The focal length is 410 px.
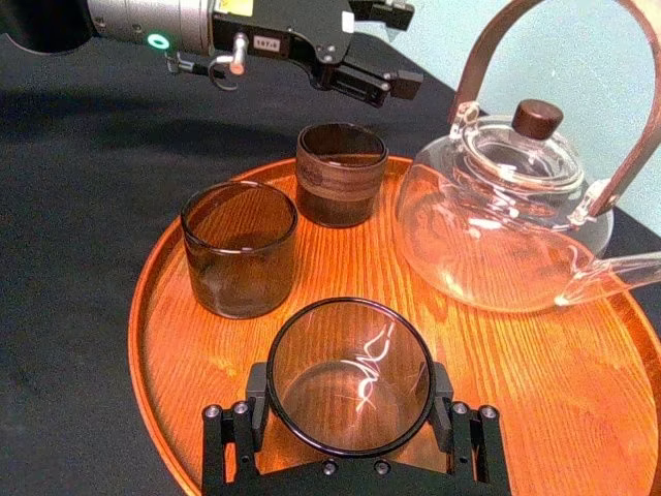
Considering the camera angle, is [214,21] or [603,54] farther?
[603,54]

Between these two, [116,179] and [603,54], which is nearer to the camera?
[116,179]

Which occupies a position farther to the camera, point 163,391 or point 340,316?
point 163,391

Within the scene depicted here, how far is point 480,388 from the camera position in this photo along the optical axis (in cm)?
23.6

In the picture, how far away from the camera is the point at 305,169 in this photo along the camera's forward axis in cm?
30.6

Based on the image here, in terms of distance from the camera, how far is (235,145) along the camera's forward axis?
0.416 m

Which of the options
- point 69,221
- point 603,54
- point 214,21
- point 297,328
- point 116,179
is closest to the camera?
point 297,328

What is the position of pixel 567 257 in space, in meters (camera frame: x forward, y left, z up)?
(0.241, -0.140, -0.002)

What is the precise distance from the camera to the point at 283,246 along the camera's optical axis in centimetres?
23.0

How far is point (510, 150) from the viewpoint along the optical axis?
0.252 m

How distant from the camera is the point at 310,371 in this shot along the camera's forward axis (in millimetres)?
199

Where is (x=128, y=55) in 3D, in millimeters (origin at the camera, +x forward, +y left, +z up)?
(563, 285, 278)

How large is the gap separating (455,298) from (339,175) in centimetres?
11.9

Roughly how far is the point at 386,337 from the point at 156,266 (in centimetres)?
16.5

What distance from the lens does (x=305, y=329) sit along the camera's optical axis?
185 mm

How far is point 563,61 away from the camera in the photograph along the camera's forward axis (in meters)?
0.439

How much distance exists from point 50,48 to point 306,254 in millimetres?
228

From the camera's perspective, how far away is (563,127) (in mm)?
454

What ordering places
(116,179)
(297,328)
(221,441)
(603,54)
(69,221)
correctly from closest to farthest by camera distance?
(221,441) → (297,328) → (69,221) → (116,179) → (603,54)

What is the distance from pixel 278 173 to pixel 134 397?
0.223 m

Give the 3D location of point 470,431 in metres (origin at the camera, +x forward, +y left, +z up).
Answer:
(0.148, -0.050, -0.065)

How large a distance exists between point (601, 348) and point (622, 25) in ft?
1.032

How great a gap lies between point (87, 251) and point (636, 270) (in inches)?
13.62
